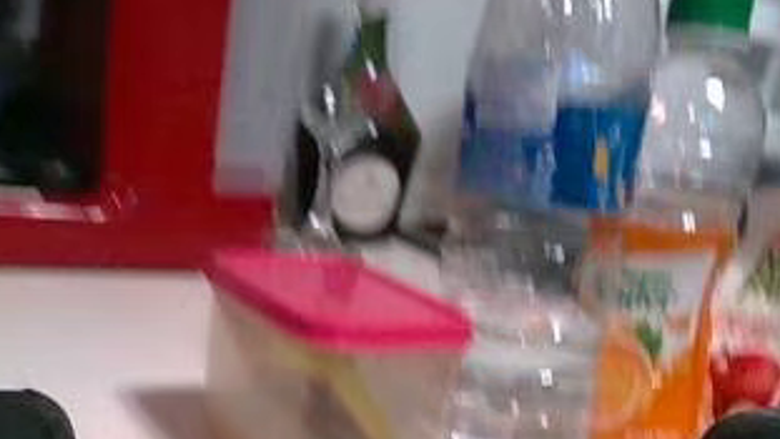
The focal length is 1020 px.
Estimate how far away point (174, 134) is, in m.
0.597
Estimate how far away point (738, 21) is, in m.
0.376
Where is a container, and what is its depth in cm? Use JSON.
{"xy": [332, 359], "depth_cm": 30.6}
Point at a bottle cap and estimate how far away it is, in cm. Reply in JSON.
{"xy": [706, 1], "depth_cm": 37.5}
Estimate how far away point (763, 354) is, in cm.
39.1
